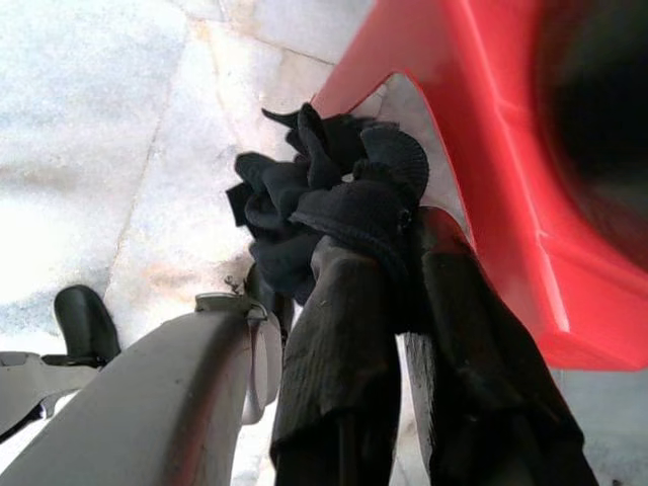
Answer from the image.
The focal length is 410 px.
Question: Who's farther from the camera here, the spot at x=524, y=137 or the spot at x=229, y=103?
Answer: The spot at x=229, y=103.

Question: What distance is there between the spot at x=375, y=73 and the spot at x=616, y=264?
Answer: 9 inches.

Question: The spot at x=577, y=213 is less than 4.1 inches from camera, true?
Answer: No.

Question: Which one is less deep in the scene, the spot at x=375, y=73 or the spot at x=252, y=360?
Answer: The spot at x=252, y=360.

